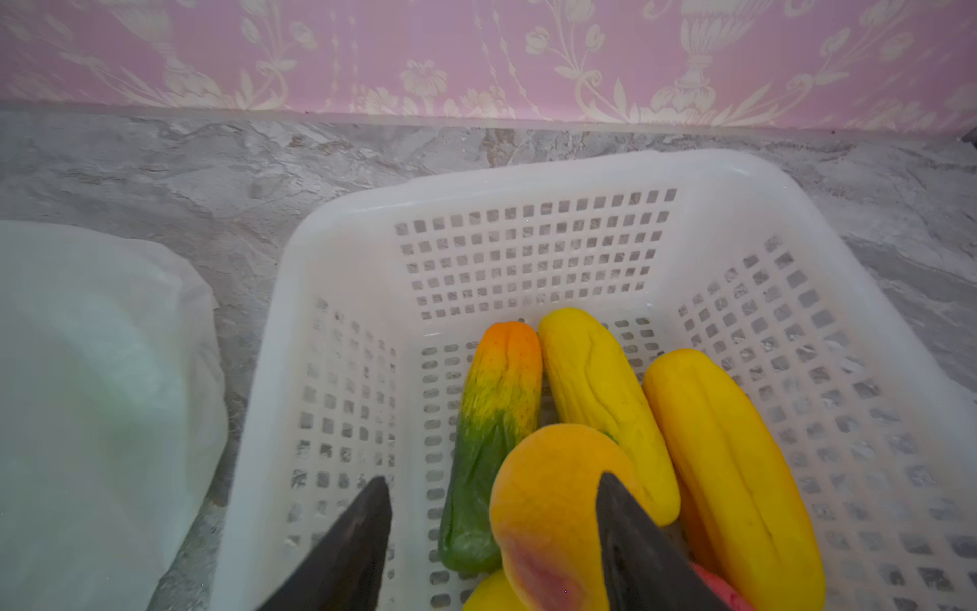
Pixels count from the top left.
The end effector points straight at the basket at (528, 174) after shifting 23 millimeters to the right and 59 millimeters up.
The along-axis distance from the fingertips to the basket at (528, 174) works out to 138 millimeters.
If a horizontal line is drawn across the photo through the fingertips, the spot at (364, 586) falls below it.
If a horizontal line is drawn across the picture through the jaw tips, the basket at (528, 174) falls above it.
